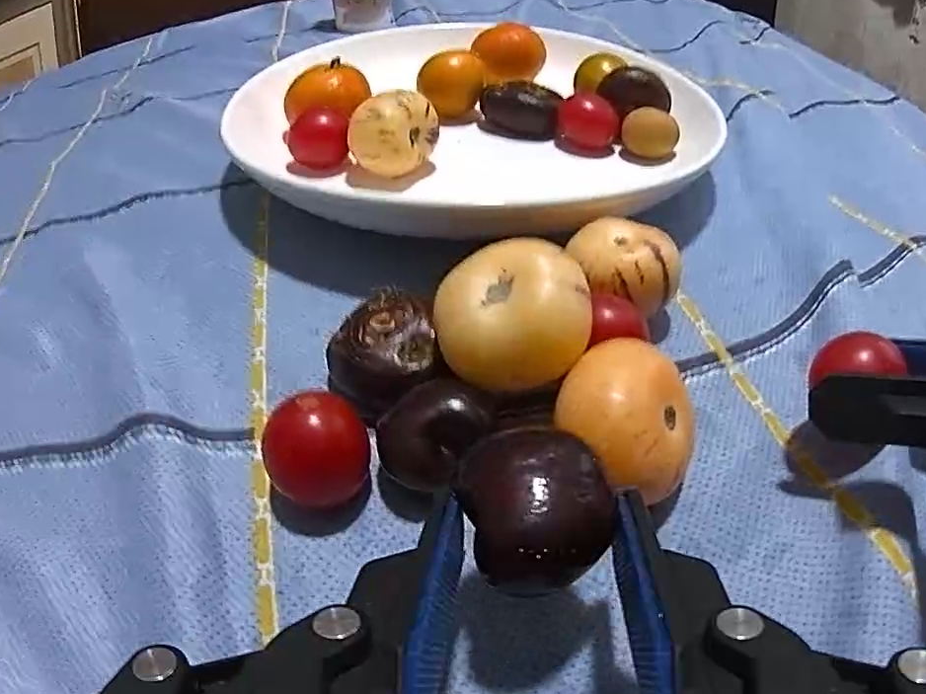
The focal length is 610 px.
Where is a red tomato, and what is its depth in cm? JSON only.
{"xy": [858, 357], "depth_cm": 15.5}
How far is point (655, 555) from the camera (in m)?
0.096
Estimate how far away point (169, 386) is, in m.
0.176
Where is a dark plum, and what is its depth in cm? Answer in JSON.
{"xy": [535, 507], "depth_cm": 10.6}
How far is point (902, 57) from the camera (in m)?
1.274
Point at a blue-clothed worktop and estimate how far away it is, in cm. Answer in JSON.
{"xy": [51, 501], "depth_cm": 14.2}
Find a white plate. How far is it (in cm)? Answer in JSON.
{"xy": [476, 199], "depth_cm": 19.9}
